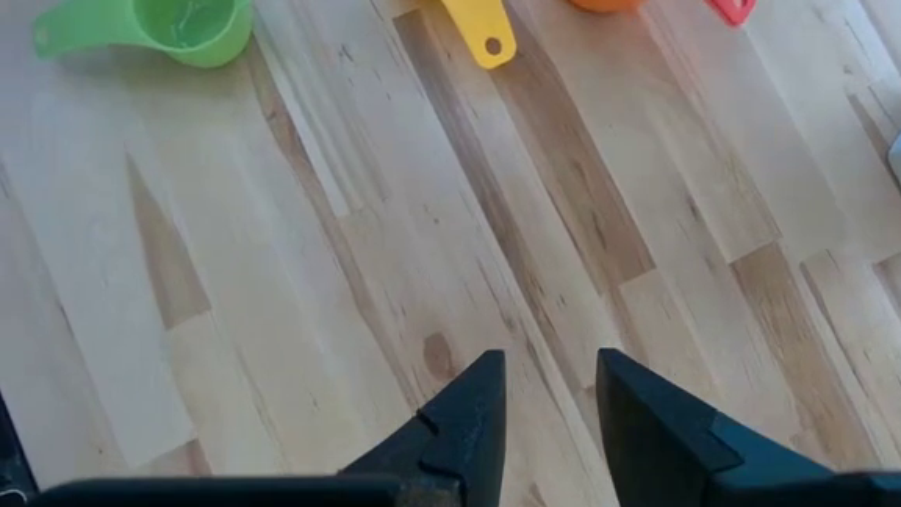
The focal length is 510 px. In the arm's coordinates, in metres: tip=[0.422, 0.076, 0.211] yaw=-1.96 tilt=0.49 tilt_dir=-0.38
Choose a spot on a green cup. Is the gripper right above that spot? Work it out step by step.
Green cup: pixel (197, 30)
Spot straight below the gripper: (527, 356)
Error right in the image ≈ -0.217 m
Error up in the image ≈ 0.209 m
Image right, in the arm's axes = (cos(yaw), sin(yaw)) = (cos(-1.96), sin(-1.96)) = (-0.379, -0.925)
Image up, in the arm's axes = (-sin(yaw), cos(yaw)) = (0.925, -0.379)
Move = error right × image right + error up × image up = -0.217 × (-0.379, -0.925) + 0.209 × (0.925, -0.379) = (0.276, 0.122) m
Target = tip + move = (0.422, 0.076) + (0.276, 0.122) = (0.698, 0.198) m
Distance to move = √(0.276² + 0.122²) = 0.302 m
Lined up (within 0.02 m)? 0.302 ≥ 0.02, so no
